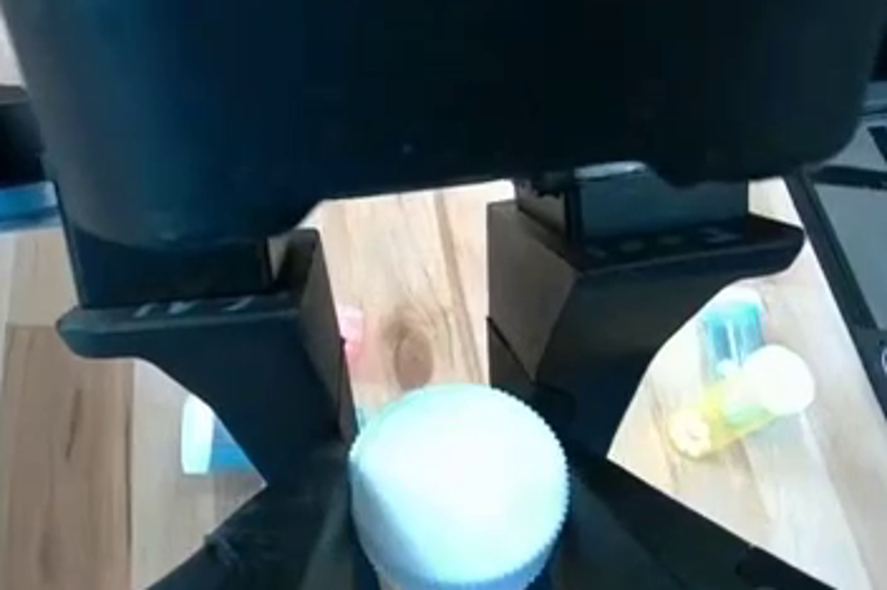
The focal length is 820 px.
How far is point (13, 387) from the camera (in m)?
0.28
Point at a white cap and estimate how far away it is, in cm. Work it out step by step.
Location: (459, 462)
Endpoints: (354, 496), (565, 496)
Apparent size = 565 - 354 = 211 px
Physical size ≈ 2.3 cm
Depth = focal length × physical size / apparent size = 820 × 2.3 / 211 = 8.9 cm
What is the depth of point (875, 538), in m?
0.36
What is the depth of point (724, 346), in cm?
38.3
